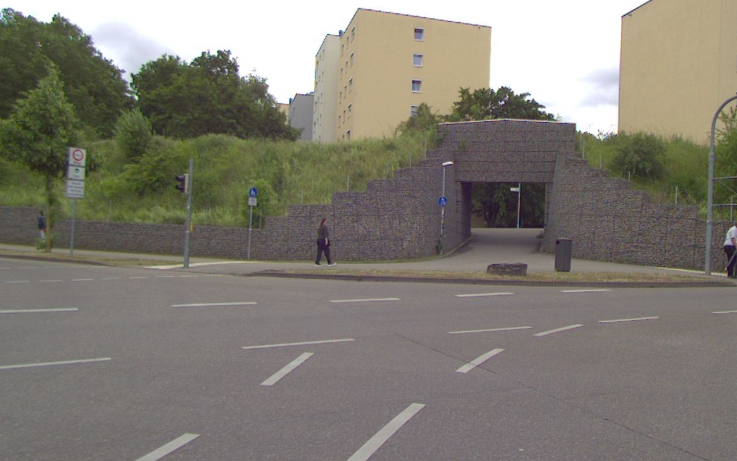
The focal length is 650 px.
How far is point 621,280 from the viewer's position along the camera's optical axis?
54.6 feet

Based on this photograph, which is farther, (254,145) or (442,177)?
(254,145)

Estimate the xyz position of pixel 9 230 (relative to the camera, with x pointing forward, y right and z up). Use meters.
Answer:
(33.65, -18.35, 0.01)

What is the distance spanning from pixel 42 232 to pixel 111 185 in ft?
18.1

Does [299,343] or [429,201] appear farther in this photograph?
[429,201]

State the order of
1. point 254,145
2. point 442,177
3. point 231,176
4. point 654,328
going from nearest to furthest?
point 654,328, point 442,177, point 231,176, point 254,145

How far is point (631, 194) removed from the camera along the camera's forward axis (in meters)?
24.8

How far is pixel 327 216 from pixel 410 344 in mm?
19051

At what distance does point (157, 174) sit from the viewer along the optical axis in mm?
35564

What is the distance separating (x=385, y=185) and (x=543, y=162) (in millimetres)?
9109

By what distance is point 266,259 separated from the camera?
21.9 metres

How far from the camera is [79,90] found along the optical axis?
62.3m

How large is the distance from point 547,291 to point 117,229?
2302 centimetres

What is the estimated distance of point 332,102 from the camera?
78739mm

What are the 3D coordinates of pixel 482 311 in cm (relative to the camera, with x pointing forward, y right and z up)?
(1073, 193, -130)

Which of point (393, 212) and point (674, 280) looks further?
point (393, 212)

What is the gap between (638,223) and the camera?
2453 centimetres

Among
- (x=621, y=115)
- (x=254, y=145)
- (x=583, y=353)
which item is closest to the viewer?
(x=583, y=353)

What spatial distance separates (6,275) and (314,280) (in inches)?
288

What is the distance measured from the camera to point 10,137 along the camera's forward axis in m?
23.5

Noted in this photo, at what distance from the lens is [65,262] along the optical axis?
19.6 m

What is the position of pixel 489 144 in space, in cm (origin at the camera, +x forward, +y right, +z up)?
(3244, 615, 416)

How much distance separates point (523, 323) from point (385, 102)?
5866 centimetres
